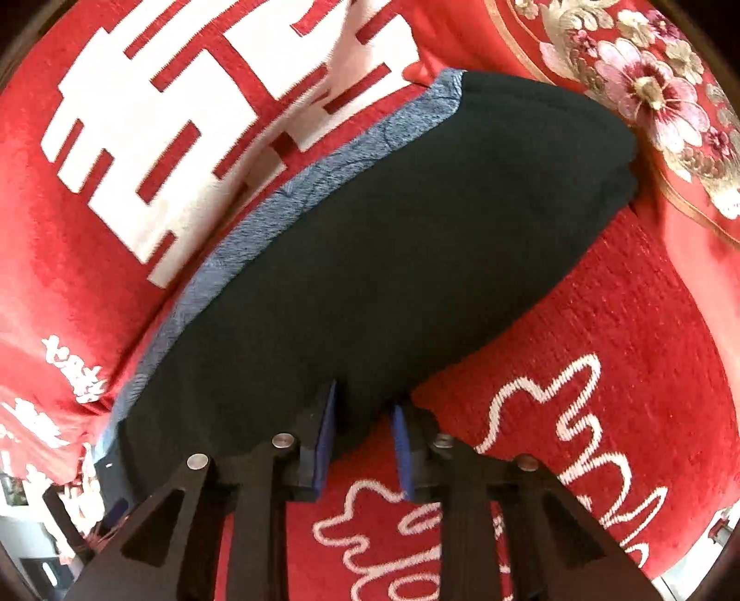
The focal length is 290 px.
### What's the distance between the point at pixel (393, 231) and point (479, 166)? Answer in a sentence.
The 3D distance between the point at pixel (393, 231) and point (479, 166) comes to 5.7 centimeters.

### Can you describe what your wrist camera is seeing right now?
A dark, folded piece of fabric with a blue-grey patterned band along one edge lies diagonally across red textiles. The red fabric carries white geometric shapes, white stitched outlines and, in the upper right corner, embroidered pink flowers. Two black gripper fingers with blue inner pads reach in from the bottom, at the lower edge of the dark cloth.

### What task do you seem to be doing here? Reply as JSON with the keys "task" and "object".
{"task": "grasping or handling a piece of cloth", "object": "dark fabric item with a blue-grey band"}

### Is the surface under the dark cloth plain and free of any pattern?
No, it's patterned.

